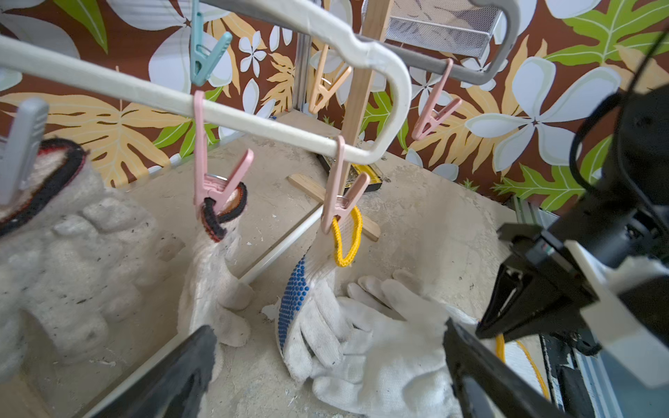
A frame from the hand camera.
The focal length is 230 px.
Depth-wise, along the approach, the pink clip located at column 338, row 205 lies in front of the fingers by 11 centimeters.
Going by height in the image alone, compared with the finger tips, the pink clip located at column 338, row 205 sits higher.
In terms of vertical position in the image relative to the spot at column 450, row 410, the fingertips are further up.
